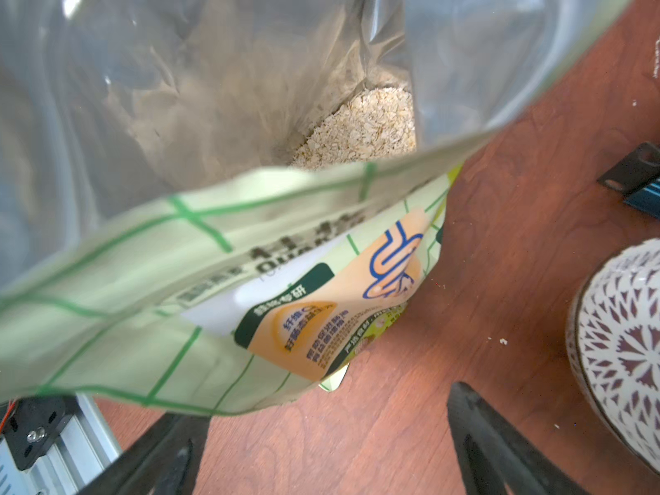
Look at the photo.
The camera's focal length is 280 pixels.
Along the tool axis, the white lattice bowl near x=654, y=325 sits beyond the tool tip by 3.7 centimetres.
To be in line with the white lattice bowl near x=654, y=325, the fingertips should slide 14.8 centimetres to the right.
